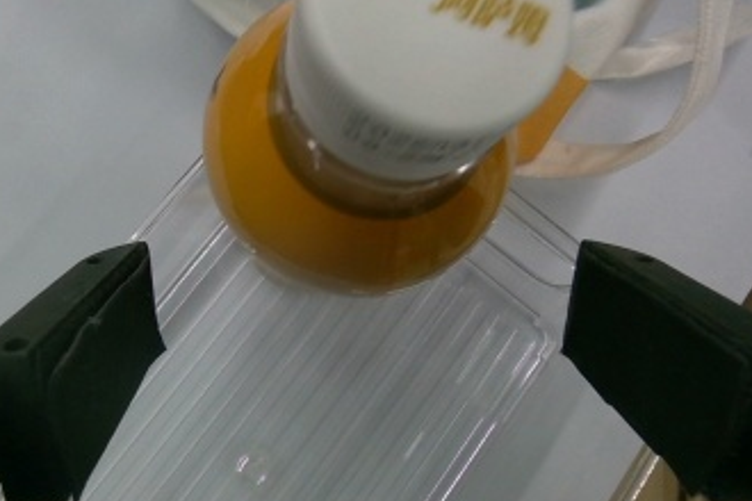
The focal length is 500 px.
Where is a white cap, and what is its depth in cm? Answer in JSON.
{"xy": [427, 42], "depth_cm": 4.8}
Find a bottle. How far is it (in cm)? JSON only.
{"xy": [381, 80], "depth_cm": 4.8}
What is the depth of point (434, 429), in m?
0.21
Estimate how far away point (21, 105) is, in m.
0.21
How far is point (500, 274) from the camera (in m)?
0.22
